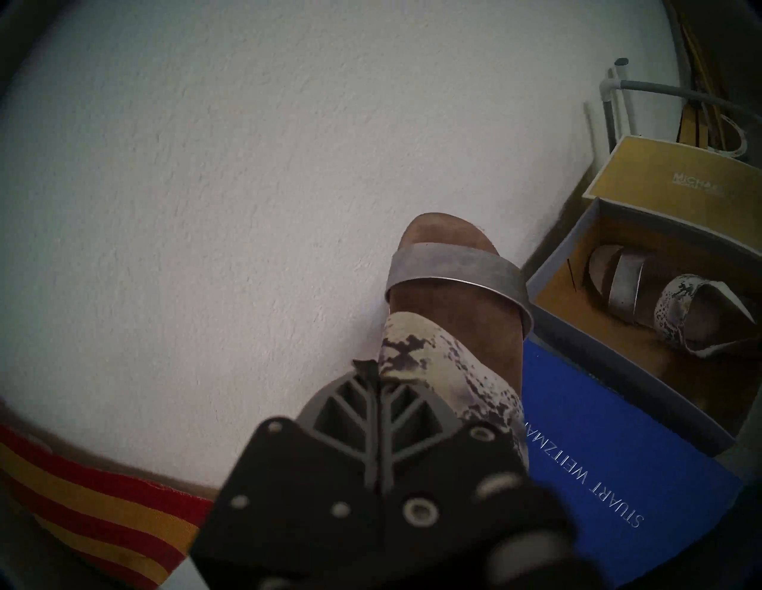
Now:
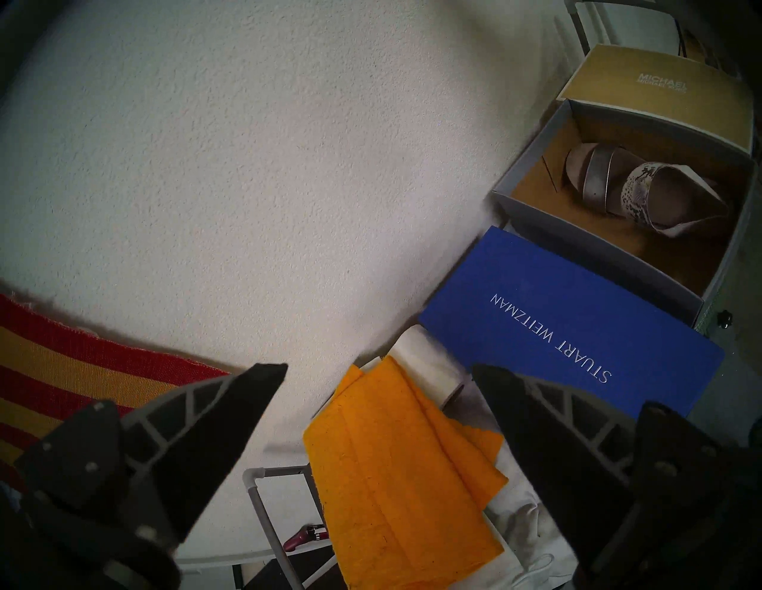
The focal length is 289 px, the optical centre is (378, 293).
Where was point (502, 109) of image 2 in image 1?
[526, 204]
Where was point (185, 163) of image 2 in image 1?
[161, 256]
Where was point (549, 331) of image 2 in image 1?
[583, 470]
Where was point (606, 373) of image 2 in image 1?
[639, 517]
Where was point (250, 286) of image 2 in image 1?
[230, 401]
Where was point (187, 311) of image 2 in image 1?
[150, 429]
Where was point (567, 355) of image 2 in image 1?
[602, 498]
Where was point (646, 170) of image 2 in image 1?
[683, 287]
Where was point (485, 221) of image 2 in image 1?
hidden
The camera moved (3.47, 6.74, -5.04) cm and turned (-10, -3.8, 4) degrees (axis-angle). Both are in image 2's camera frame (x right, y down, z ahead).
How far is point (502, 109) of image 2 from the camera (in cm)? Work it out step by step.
Match in image 1: (526, 204)
Lens distortion: too large to triangulate
Estimated depth ≈ 38.6 cm
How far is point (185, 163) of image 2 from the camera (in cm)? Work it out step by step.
Match in image 1: (161, 256)
Lens distortion: too large to triangulate
Estimated depth ≈ 22.8 cm
